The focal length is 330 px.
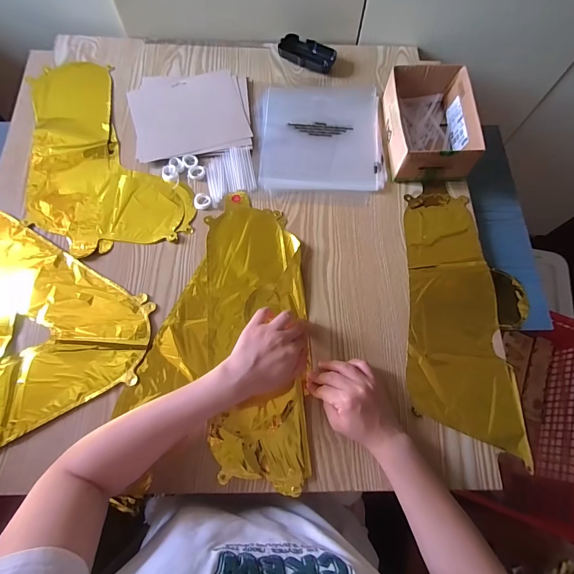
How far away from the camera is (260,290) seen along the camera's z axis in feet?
1.636

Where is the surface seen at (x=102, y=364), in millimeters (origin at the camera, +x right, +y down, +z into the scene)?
(-258, 109, 457)

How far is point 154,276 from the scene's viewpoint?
1.669 ft

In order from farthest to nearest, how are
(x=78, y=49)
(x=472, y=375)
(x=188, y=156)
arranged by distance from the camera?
(x=78, y=49) > (x=188, y=156) > (x=472, y=375)

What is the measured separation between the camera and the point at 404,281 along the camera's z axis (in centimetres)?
51.1

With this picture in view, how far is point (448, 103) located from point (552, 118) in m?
1.021

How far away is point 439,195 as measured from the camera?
56.6cm

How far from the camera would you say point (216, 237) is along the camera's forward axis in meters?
0.529

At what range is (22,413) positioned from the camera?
437mm

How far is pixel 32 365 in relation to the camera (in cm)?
45.7

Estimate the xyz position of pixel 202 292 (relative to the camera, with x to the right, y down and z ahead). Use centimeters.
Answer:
(-12.7, 0.9, 49.6)

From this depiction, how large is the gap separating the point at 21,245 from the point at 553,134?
1708mm

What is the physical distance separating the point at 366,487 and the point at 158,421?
0.892ft

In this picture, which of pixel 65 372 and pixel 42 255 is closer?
pixel 65 372

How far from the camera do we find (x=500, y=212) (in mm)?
566

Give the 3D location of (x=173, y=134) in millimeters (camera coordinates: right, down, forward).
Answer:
(-198, -266, 586)

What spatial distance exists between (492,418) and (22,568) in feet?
1.694

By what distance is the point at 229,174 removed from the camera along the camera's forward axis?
567mm

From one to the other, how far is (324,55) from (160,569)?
2.661 feet

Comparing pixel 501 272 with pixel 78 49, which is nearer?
pixel 501 272

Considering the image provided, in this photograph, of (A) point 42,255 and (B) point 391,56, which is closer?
(A) point 42,255

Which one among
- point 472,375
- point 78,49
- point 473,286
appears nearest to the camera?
point 472,375

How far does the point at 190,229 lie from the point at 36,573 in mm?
430
